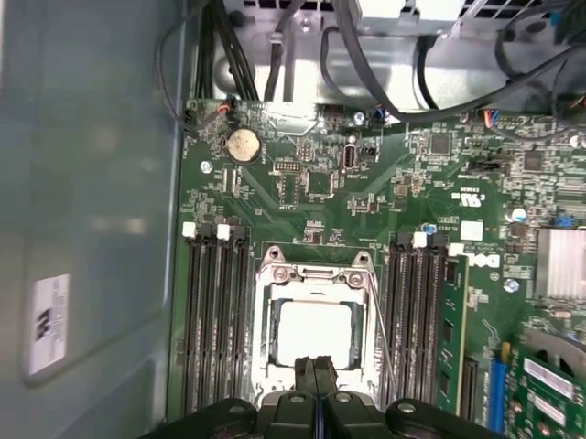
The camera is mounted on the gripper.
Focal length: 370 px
Input: Now find how far the cpu at pixel (314, 334) is from the motherboard at pixel (366, 197). Tell me briefly.
Output: Looks like 3.5 inches.
Input: Now find how far the spot at pixel (188, 390) is from the spot at pixel (467, 115). Tell me briefly.
Output: Looks like 9.7 inches.
Input: Now find how far the spot at pixel (315, 131) is from the spot at pixel (241, 206). Tell me briefly.
Output: Looks like 2.6 inches.
Input: Now find how far the spot at pixel (471, 415) is from the spot at pixel (200, 40). Tell me briefly.
Output: Looks like 11.8 inches.
Input: what is distance of the spot at pixel (200, 40) to the camera
Answer in a sentence.
Output: The camera is 9.7 inches from the spot at pixel (200, 40).
Input: I need to know: is the motherboard at pixel (366, 197) over 4 inches from the camera? Yes or no?
Output: Yes.
Input: Quick one: depth of the cpu at pixel (314, 334)? Tell me briefly.
Output: Approximately 8.6 inches.
